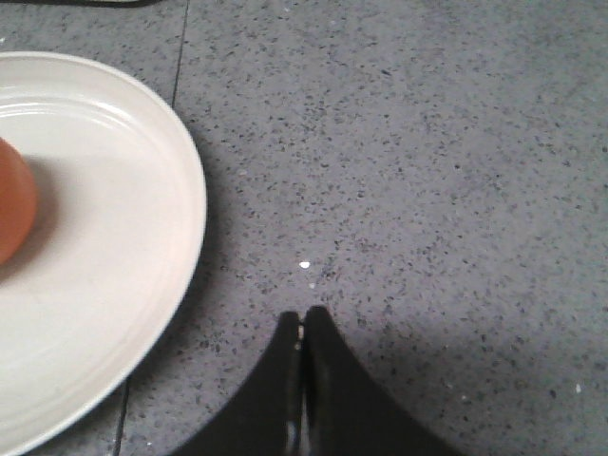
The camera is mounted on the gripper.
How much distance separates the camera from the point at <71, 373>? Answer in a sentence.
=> The point at <71, 373> is at a depth of 188 millimetres.
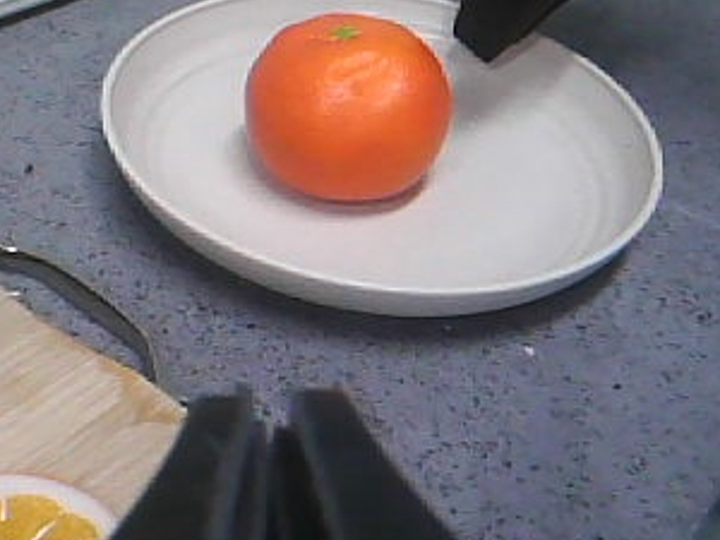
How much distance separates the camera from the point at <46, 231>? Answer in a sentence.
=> The point at <46, 231> is at a depth of 383 millimetres.
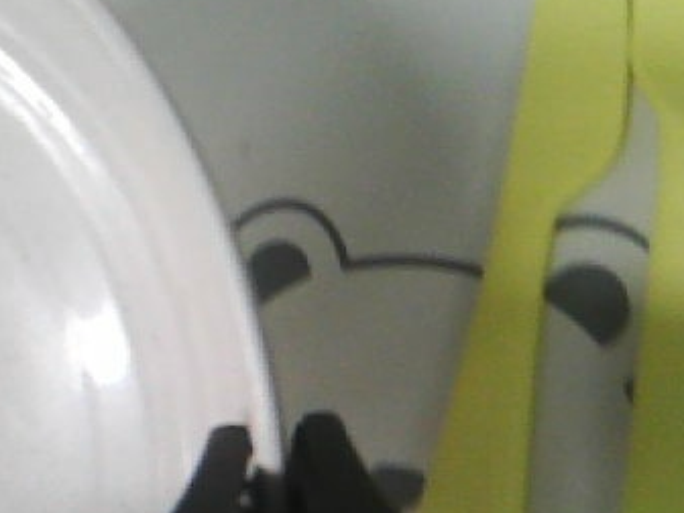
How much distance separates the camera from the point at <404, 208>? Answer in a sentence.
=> The point at <404, 208> is at a depth of 229 millimetres.
